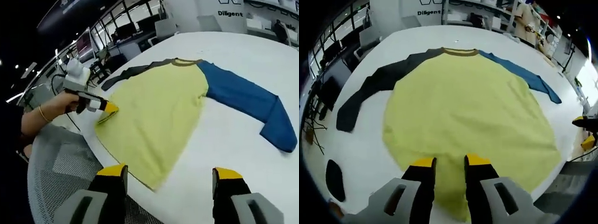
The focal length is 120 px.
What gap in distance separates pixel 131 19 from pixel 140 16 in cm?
51.2

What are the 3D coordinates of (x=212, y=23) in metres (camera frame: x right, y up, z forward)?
(0.991, 1.559, 1.348)

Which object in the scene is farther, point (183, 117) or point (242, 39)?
point (242, 39)

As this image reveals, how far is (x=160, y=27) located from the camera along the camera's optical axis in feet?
6.252

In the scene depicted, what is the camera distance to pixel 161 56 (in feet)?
1.906

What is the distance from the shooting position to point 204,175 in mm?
149

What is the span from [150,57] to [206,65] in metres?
0.373

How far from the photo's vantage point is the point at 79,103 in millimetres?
282

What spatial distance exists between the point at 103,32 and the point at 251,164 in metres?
6.620

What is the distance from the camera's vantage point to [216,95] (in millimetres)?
240

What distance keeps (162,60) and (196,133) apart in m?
0.446

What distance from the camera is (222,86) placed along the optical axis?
257mm

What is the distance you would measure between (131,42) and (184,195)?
242.5 centimetres

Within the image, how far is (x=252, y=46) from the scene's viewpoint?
37.7cm

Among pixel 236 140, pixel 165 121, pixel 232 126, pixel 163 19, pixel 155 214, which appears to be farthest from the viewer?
pixel 163 19

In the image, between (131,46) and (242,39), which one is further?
(131,46)

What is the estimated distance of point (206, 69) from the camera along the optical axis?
1.095ft

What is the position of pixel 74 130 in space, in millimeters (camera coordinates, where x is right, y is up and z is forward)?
(-330, -75, 428)

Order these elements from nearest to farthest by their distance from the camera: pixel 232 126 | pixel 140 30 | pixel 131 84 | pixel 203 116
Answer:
pixel 232 126
pixel 203 116
pixel 131 84
pixel 140 30

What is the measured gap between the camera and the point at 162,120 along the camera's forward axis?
0.860ft

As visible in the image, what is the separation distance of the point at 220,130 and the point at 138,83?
0.335 meters

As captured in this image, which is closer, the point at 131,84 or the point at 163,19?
the point at 131,84

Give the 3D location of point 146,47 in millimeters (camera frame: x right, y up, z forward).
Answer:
(-111, 1274, 2081)
